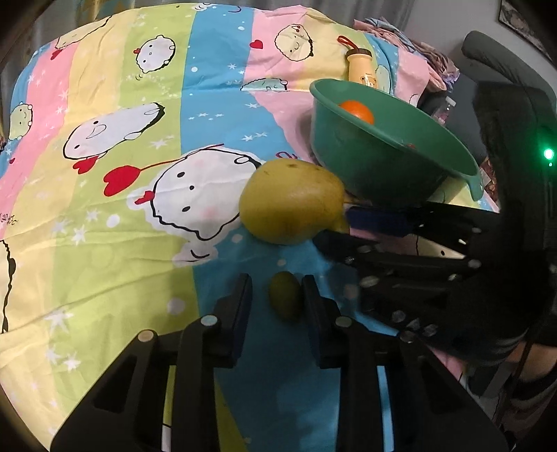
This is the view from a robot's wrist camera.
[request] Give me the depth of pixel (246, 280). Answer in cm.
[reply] 10.8
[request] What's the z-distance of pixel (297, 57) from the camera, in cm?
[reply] 33.7
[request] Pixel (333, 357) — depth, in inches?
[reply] 2.5
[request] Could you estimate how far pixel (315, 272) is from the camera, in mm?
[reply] 139
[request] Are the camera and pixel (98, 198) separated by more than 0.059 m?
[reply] yes
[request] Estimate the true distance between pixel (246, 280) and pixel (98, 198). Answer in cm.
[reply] 15.5
